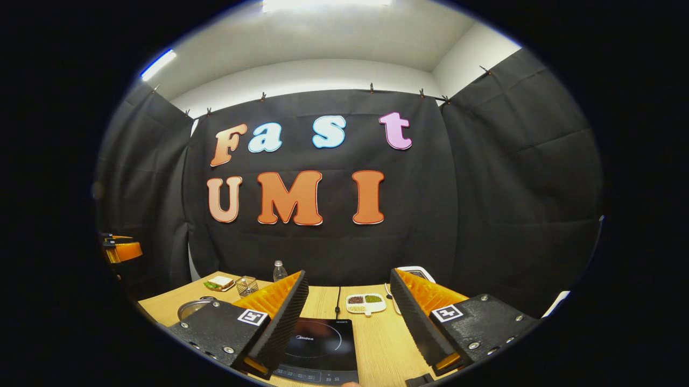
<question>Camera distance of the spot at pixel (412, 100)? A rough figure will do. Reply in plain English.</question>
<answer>1.02 m or so.</answer>
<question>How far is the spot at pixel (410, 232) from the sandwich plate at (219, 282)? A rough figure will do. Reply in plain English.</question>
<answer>Estimated: 1.08 m.</answer>
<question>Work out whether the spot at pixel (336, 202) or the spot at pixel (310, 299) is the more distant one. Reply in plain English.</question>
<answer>My answer is the spot at pixel (336, 202).</answer>
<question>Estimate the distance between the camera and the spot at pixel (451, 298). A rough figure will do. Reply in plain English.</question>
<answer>It's roughly 0.08 m from the lens.</answer>
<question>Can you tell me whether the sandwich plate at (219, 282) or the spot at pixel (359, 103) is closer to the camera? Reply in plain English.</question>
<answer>That's the sandwich plate at (219, 282).</answer>
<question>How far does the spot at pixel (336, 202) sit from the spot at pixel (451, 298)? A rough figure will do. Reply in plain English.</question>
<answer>That's roughly 0.84 m.</answer>
